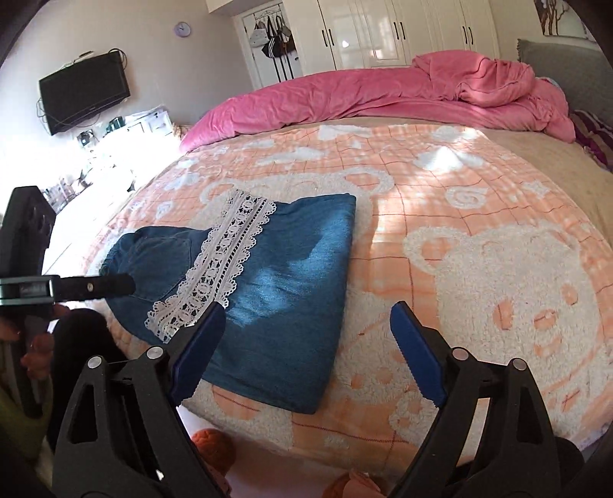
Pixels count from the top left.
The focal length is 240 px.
- 3D distance between the surface at [289, 336] and the surface at [300, 130]: 622 mm
- closer to camera (the surface at [373, 356] vs the surface at [300, 130]): the surface at [373, 356]
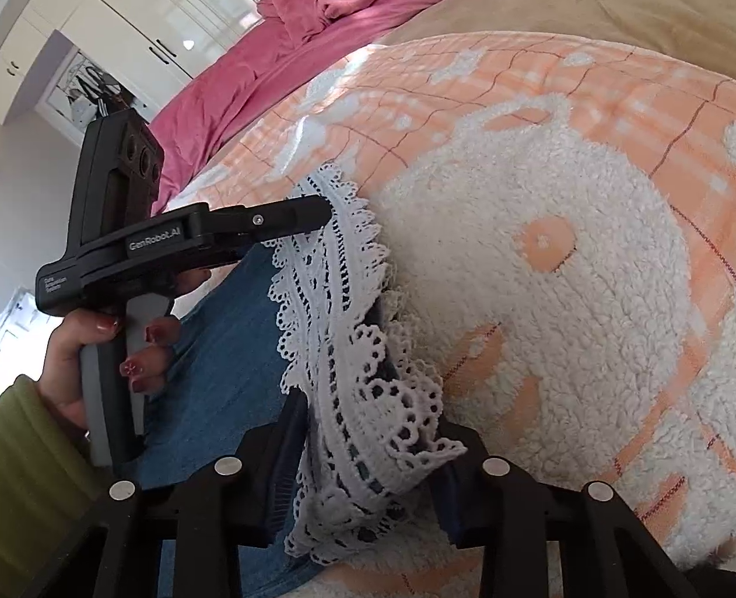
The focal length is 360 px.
- 3D distance between the surface at [164, 513] and the surface at [651, 390]: 126 mm
- closer to camera (the surface at [156, 231] vs the surface at [651, 390]): the surface at [651, 390]
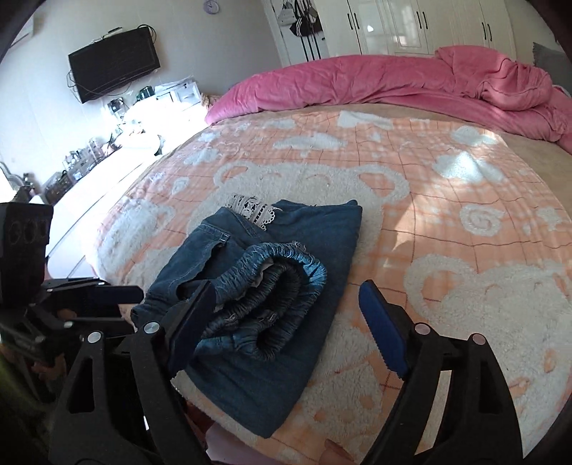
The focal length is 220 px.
- 3D distance between the surface at [157, 72] and the surface at [313, 352]: 2261 mm
- closer to camera (the surface at [289, 377] vs the surface at [252, 86]): the surface at [289, 377]
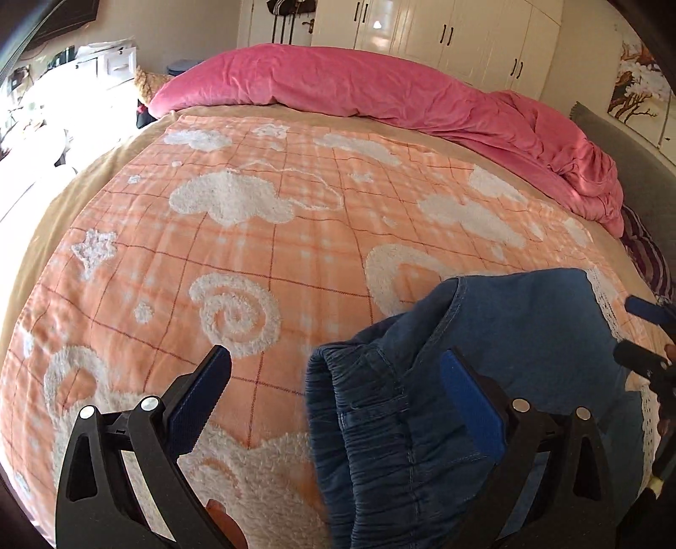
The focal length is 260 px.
- 3D distance between the surface at [249, 259] and the surface at [298, 112]: 505 mm
- closer to camera (the surface at [298, 112] vs the surface at [188, 246]): the surface at [188, 246]
